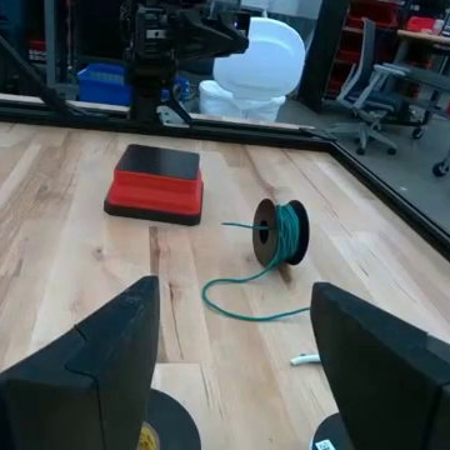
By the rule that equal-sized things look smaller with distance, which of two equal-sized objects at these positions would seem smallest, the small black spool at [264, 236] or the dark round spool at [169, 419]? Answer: the small black spool
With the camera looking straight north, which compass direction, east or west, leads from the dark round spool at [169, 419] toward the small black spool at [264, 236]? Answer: east
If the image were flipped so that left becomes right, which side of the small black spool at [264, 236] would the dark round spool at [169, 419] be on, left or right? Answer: right
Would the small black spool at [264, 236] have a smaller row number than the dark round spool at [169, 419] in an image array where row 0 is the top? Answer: yes
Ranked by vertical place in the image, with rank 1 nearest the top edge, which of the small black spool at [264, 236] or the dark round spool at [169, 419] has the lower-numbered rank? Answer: the small black spool
